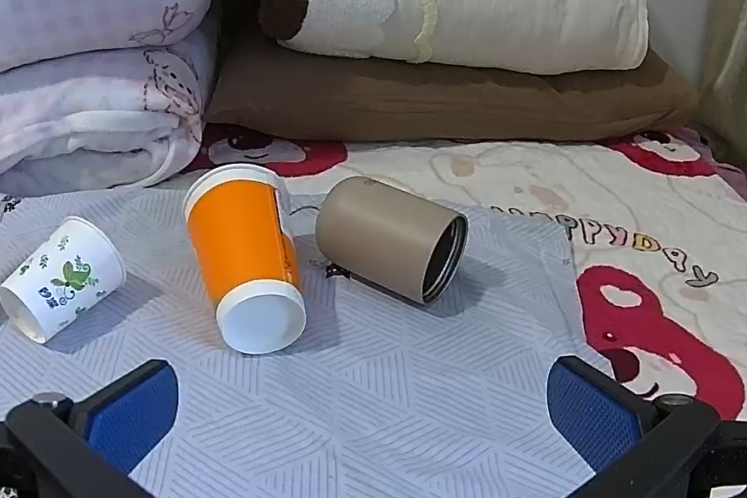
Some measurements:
**Question:** Should someone behind the camera, looking the same way, grab the orange cup at (235, 209) with their left or right hand to avoid reaching across their body?
**Answer:** Left.

**Question:** Suppose a straight sweep across the picture passes the brown cup at (398, 239) and then the orange cup at (235, 209). Does it end on the right or left side?
**Answer:** Left.

